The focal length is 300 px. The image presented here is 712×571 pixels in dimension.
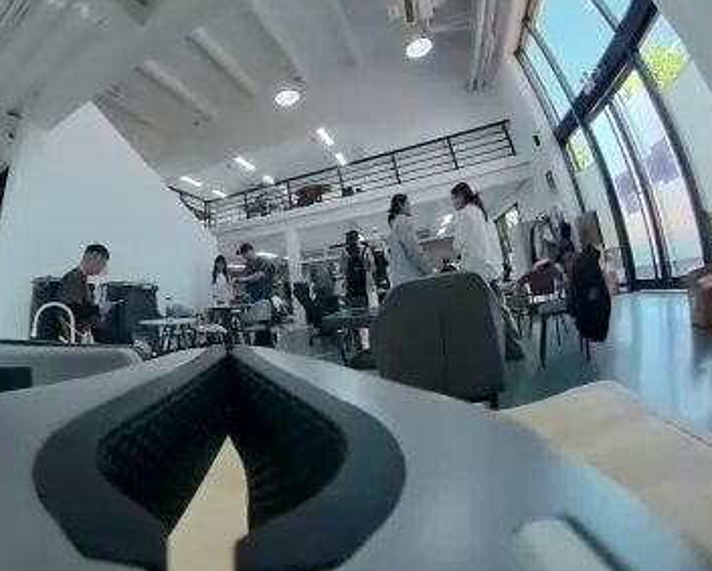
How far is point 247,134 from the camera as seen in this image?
6.62 metres

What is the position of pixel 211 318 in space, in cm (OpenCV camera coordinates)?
(-210.4, 58.5, 433.8)

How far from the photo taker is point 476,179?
6.07 m

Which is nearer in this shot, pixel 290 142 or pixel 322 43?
pixel 322 43

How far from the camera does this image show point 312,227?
6783 millimetres

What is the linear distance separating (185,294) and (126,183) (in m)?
2.06

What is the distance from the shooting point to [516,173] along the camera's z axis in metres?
5.93

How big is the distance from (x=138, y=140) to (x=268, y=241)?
4.40 m

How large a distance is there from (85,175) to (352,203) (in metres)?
5.17

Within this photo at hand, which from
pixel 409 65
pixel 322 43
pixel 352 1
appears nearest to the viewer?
pixel 352 1

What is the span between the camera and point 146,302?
2.88m

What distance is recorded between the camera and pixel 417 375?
1.02 m

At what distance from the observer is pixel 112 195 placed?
282.2cm

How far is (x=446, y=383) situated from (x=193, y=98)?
7.55 metres

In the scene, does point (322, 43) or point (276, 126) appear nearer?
point (322, 43)

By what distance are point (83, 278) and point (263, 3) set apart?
5447 mm

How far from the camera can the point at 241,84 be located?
5.72m

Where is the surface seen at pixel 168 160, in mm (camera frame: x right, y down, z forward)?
(-4998, -3311, 6793)

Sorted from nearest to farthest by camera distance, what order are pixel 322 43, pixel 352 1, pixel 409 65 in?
pixel 352 1, pixel 322 43, pixel 409 65

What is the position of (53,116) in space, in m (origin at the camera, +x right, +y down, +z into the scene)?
(-2.379, -1.286, 1.392)

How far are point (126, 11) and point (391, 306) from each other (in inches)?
80.03

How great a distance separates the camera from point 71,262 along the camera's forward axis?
2.21 metres

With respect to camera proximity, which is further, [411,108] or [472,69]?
[411,108]
